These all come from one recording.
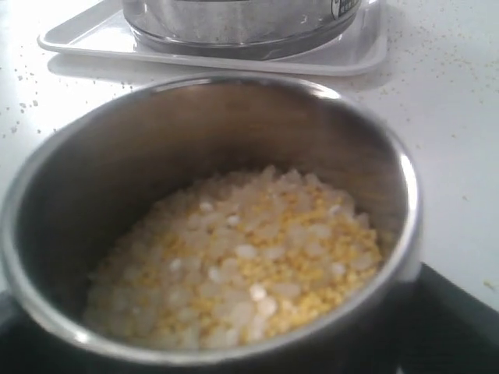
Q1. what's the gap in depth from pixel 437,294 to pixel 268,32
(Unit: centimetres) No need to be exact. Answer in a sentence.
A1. From the camera, pixel 268,32 is more distant than pixel 437,294 by 19cm.

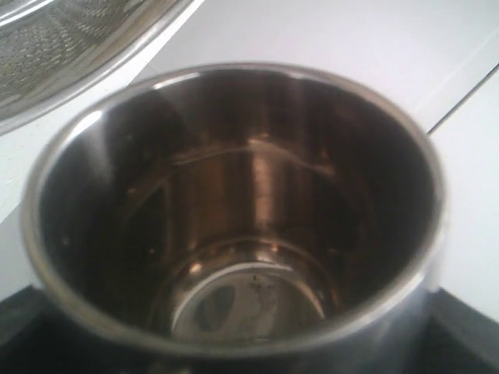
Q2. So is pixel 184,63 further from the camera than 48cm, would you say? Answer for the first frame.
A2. No.

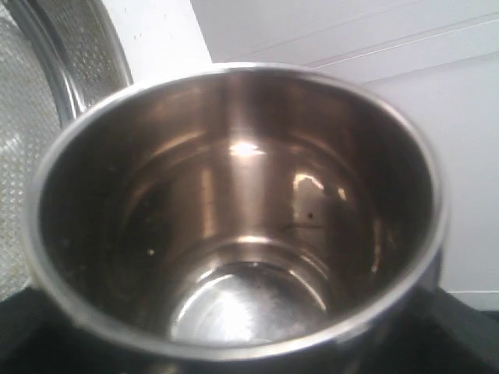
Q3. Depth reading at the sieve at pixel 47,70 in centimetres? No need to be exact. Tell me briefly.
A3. The sieve at pixel 47,70 is at a depth of 22cm.

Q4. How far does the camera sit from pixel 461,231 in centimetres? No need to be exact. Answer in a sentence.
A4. The distance from the camera to pixel 461,231 comes out to 73cm.

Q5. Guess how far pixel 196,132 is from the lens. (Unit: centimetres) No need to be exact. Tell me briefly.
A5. In camera coordinates, pixel 196,132 has a depth of 12cm.

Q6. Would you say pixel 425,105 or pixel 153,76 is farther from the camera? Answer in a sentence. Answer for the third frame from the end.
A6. Ranking pixel 425,105 and pixel 153,76 by depth, the farther comes out as pixel 153,76.

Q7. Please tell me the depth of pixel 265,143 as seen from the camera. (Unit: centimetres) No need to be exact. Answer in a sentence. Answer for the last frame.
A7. From where the picture was taken, pixel 265,143 is about 13cm away.

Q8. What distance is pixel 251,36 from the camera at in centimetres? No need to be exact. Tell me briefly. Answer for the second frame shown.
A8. Pixel 251,36 has a depth from the camera of 84cm.

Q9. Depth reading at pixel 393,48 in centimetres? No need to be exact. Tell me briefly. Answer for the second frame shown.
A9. The camera sees pixel 393,48 at a depth of 86cm.

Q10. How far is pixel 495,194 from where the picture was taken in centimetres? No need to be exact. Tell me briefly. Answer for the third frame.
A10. Along the camera's viewing axis, pixel 495,194 is 69cm out.

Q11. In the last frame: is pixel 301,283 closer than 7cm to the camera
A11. No.

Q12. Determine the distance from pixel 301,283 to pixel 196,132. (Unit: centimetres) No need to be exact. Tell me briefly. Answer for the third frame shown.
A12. Pixel 301,283 and pixel 196,132 sit about 7cm from each other.

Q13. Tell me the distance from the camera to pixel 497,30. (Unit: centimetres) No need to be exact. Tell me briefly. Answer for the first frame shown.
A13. Judging by eye, pixel 497,30 is 29cm from the camera.

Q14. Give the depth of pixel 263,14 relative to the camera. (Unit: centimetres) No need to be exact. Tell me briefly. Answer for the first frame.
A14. Pixel 263,14 sits 27cm from the camera.

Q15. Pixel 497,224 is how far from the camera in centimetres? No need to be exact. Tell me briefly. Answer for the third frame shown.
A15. The depth of pixel 497,224 is 71cm.

